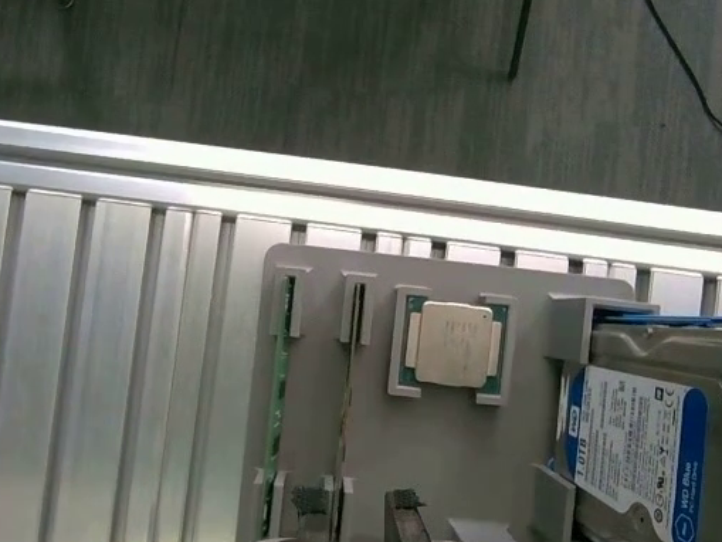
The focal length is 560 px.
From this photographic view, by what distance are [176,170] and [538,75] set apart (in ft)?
3.600

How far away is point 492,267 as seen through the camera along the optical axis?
317 mm

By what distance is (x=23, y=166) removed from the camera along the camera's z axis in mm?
304

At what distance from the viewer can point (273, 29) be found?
3.870ft

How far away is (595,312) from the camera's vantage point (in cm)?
28.3

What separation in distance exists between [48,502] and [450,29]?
1184 mm

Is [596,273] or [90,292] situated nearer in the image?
[90,292]

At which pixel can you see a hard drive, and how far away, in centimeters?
(651,446), 22.2 centimeters

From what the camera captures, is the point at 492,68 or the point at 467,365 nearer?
the point at 467,365

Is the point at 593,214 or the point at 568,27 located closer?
the point at 593,214

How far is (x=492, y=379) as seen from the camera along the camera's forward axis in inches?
11.80

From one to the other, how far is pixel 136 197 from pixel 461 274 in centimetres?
18.7

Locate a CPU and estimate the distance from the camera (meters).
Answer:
[450,345], 0.296 meters

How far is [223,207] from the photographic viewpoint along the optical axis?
313 millimetres

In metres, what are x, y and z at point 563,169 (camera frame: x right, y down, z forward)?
(0.430, -0.215, 1.222)

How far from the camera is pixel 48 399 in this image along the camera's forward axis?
0.296 metres

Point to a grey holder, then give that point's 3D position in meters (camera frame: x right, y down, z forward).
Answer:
(444,446), at (0.046, 0.096, 0.305)

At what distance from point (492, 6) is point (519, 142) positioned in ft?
0.985

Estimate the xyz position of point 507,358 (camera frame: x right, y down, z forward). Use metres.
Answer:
(0.078, 0.047, 0.300)

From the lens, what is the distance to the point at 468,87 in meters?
1.214
